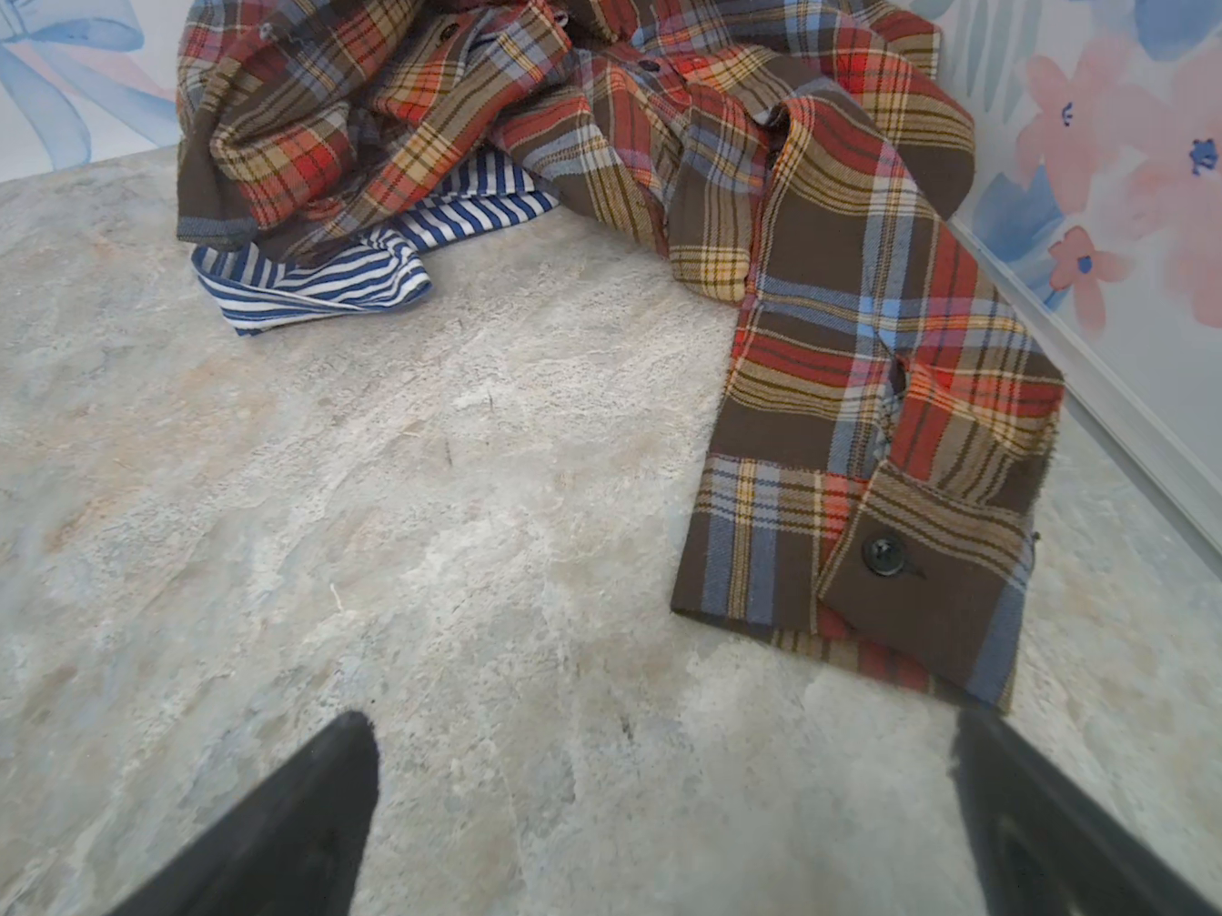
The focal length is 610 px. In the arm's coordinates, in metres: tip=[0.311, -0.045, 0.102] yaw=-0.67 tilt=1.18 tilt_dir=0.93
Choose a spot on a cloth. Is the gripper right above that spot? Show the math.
Cloth: at (722, 100)
Where the gripper would land: (693, 837)
Error right in the image ≈ 0.025 m
Error up in the image ≈ 0.280 m
Image right, in the arm's axes = (cos(yaw), sin(yaw)) = (cos(-0.67), sin(-0.67)) = (0.784, -0.621)
Image up, in the arm's axes = (-sin(yaw), cos(yaw)) = (0.621, 0.784)
Move = error right × image right + error up × image up = 0.025 × (0.784, -0.621) + 0.280 × (0.621, 0.784) = (0.193, 0.204) m
Goal = tip + move = (0.311, -0.045) + (0.193, 0.204) = (0.504, 0.159) m
Distance to move = √(0.193² + 0.204²) = 0.281 m
Lined up (within 0.02 m)? 0.281 ≥ 0.02, so no
